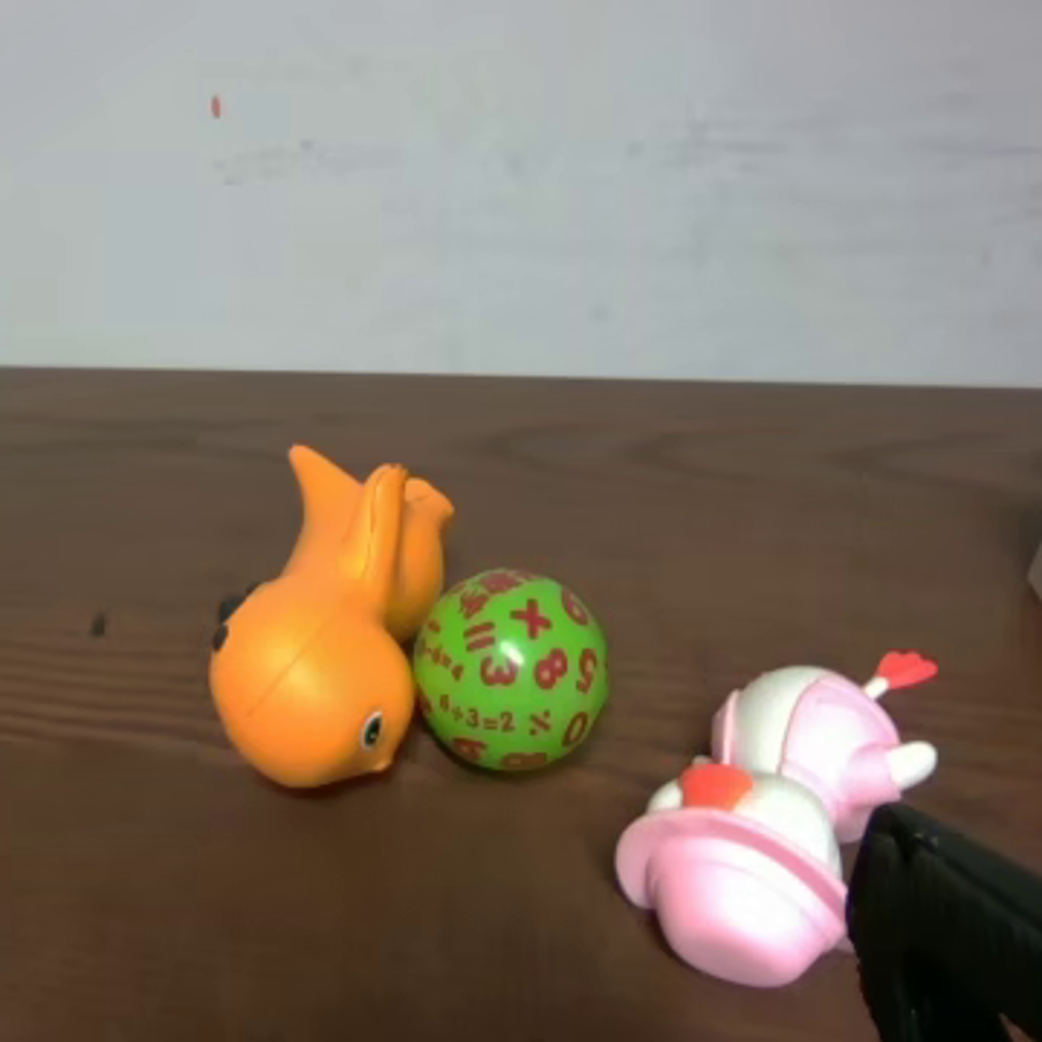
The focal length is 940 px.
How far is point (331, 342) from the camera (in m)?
0.639
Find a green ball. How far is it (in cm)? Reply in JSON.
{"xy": [513, 641], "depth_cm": 29.6}
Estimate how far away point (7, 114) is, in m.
0.593
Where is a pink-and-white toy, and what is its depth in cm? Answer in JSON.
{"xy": [725, 858], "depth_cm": 24.5}
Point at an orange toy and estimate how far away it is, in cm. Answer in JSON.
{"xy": [308, 670], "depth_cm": 29.5}
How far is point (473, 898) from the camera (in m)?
0.285
